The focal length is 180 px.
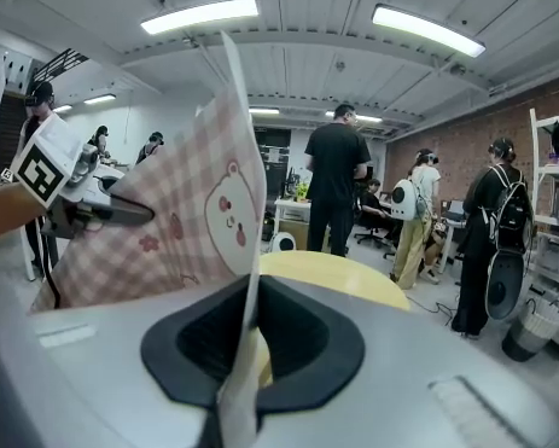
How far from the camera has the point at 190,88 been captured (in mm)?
2618

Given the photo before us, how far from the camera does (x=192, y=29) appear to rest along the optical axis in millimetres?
1222

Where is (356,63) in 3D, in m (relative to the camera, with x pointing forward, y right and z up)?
(1.844, 1.169, 2.173)

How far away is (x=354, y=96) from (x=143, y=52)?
3.737 m

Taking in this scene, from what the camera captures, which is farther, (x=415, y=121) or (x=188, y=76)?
(x=415, y=121)

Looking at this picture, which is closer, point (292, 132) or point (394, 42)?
point (394, 42)

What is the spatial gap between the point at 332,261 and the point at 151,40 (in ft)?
10.574

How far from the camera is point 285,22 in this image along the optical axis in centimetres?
121.0

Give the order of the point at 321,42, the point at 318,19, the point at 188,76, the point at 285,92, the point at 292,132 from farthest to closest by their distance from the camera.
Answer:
the point at 292,132
the point at 285,92
the point at 188,76
the point at 321,42
the point at 318,19

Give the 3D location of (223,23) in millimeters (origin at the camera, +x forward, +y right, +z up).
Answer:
(1196, -582, 2204)

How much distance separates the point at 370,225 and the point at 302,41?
3111 millimetres

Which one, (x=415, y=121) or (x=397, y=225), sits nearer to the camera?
(x=397, y=225)

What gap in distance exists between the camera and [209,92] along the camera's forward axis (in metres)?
2.915

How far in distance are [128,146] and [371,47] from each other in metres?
4.752

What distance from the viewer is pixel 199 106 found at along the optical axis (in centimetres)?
277.6

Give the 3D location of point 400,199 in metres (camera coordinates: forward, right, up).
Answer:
(1.691, 1.235, 0.199)

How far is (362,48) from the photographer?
1.351m

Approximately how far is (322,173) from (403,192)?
947 mm

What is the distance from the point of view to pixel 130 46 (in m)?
1.279

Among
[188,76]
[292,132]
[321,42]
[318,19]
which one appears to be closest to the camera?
[318,19]

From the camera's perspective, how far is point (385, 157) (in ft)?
15.601

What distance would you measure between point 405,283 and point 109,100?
6.707m

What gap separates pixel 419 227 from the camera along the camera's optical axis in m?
1.747
